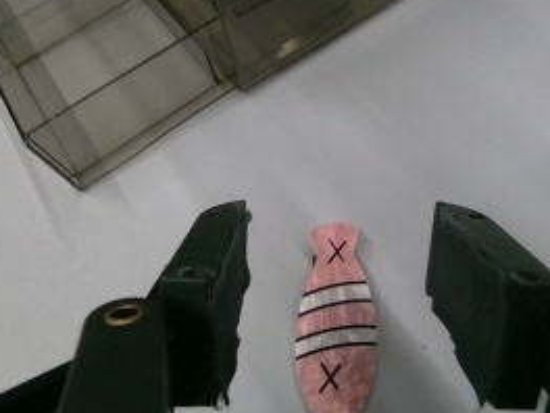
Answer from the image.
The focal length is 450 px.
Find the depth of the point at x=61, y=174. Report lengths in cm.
It's 15.7 centimetres away.
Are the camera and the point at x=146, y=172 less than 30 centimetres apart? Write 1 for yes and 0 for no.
1
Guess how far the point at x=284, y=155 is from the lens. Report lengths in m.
0.164 metres or so.
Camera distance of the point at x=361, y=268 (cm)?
It's roughly 14.1 centimetres from the lens.
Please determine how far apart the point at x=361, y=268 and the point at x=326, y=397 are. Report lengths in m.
About 0.040 metres.
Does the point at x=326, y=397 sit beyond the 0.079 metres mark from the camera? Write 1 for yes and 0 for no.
1
